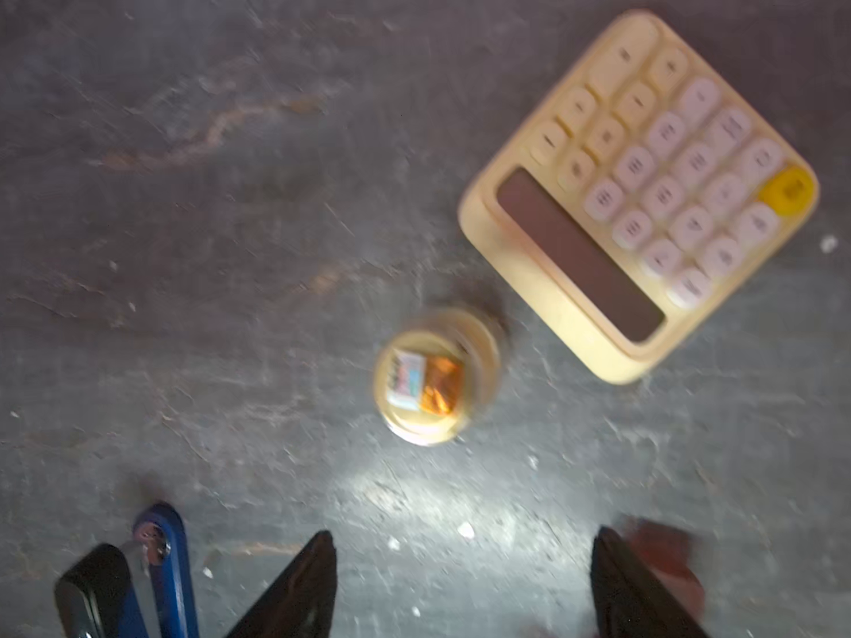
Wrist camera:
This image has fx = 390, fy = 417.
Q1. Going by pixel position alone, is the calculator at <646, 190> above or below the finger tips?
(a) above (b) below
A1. a

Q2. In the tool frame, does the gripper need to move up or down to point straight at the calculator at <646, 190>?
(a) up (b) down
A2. a

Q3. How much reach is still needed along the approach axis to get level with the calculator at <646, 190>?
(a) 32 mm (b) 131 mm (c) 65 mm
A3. b

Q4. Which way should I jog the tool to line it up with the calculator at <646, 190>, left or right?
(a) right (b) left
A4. a

